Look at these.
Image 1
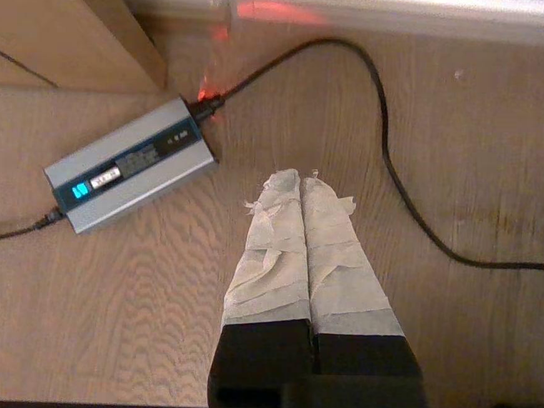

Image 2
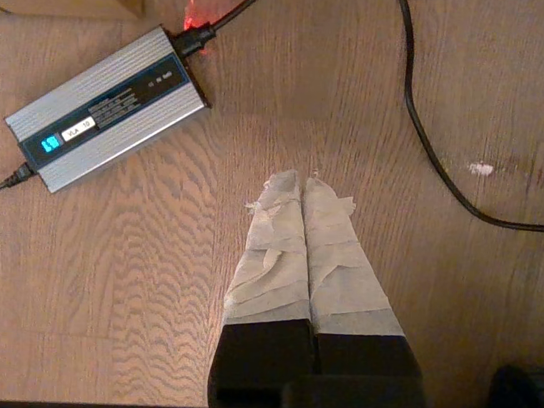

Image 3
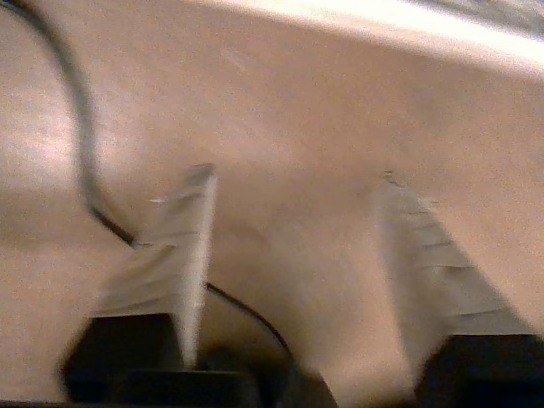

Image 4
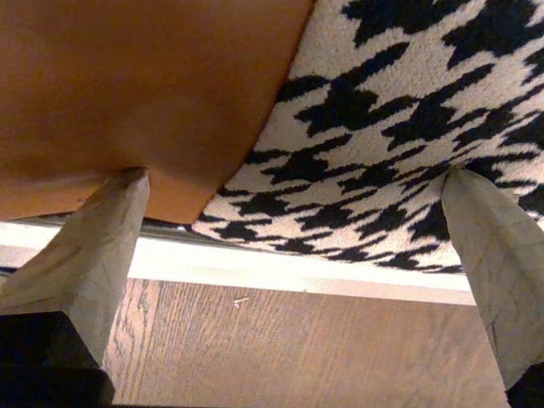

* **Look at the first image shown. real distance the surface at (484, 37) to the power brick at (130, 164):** 53.9 cm
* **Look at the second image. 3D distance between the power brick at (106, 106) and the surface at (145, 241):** 18.2 cm
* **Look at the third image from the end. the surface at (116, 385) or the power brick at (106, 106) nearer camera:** the power brick at (106, 106)
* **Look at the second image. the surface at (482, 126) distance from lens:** 51.5 cm
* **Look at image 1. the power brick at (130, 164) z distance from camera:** 54.2 cm
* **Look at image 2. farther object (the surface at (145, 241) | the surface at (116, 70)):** the surface at (145, 241)
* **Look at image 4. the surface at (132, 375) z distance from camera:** 32.0 cm
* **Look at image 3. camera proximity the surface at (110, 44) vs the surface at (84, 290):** the surface at (110, 44)
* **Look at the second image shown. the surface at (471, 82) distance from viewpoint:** 50.5 cm
